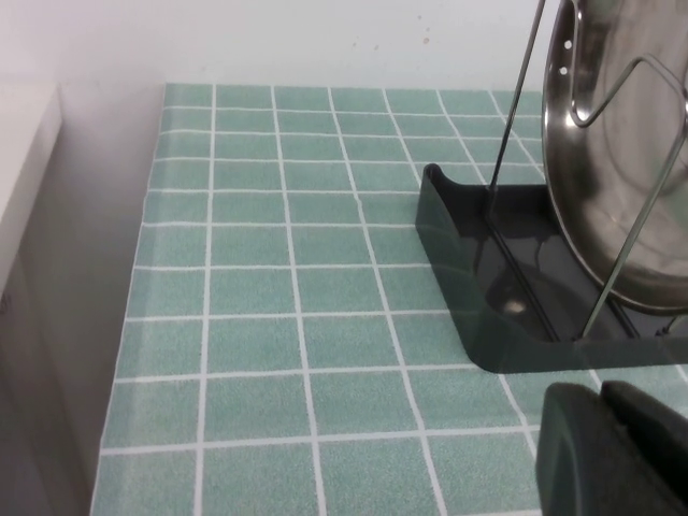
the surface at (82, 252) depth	0.707 metres
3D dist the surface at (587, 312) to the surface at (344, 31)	0.346 metres
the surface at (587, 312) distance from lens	0.399 metres
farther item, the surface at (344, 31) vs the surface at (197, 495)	The surface at (344, 31)
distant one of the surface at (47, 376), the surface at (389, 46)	The surface at (47, 376)
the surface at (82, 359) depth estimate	0.802 metres
